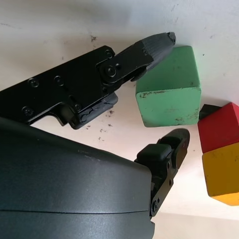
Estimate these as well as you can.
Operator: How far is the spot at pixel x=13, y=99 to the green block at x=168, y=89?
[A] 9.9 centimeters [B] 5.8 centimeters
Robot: [A] 9.9 centimeters
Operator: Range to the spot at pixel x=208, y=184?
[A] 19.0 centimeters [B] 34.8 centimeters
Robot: [A] 19.0 centimeters
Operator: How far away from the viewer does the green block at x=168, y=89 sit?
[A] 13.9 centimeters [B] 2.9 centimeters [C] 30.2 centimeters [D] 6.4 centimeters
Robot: [A] 13.9 centimeters
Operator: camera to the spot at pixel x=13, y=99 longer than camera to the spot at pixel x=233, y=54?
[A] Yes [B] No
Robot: [B] No
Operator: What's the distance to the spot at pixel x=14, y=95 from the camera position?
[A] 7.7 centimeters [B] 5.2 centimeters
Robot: [A] 7.7 centimeters
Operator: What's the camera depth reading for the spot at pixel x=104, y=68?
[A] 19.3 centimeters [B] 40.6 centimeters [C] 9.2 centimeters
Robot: [C] 9.2 centimeters
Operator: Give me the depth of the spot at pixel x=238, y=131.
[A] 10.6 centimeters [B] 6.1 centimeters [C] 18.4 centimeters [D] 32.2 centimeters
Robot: [C] 18.4 centimeters
